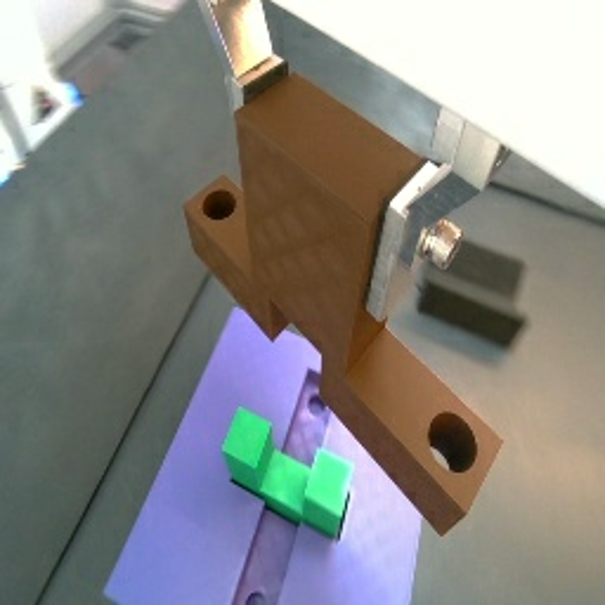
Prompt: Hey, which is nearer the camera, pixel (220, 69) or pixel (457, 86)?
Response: Pixel (457, 86)

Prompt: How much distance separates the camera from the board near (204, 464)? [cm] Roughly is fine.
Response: 34 cm

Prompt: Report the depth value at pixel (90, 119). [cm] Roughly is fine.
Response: 41 cm

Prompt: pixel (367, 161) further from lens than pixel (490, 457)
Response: No

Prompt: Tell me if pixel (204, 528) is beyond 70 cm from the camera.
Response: No

